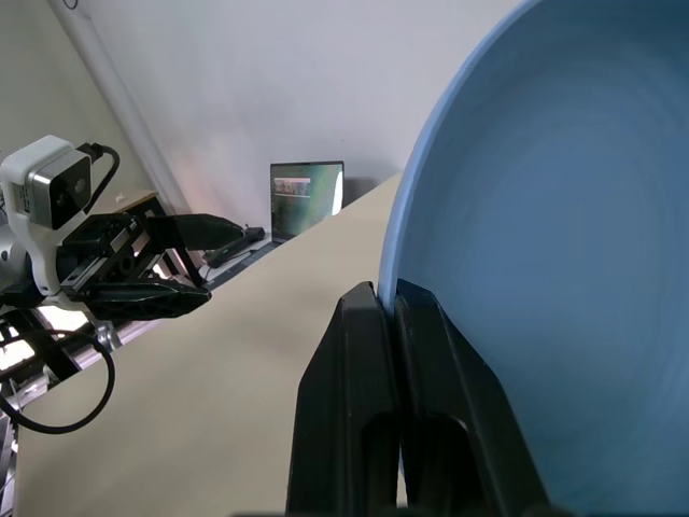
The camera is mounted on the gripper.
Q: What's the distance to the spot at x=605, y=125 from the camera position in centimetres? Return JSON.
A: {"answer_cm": 13.3}
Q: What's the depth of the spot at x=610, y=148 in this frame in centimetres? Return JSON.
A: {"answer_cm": 13.6}
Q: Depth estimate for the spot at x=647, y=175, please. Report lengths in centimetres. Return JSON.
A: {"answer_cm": 14.3}
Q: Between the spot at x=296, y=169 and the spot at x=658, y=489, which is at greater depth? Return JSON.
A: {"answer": "spot at x=296, y=169"}
